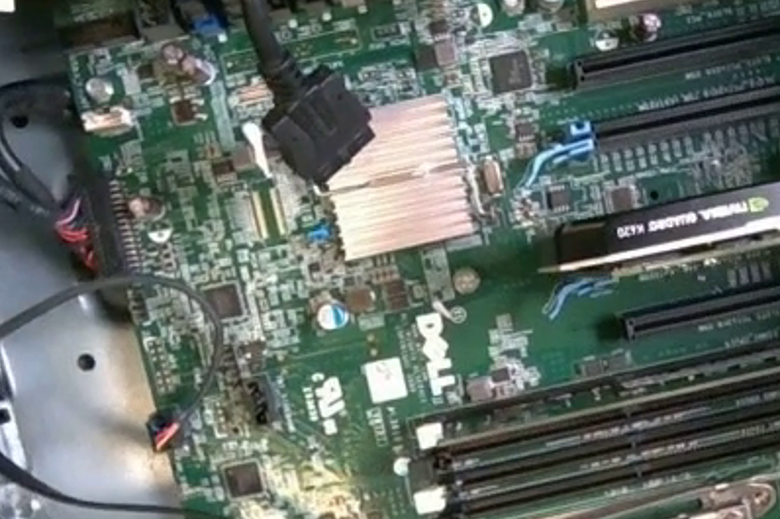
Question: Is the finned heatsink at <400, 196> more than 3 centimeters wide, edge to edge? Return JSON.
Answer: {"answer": true}

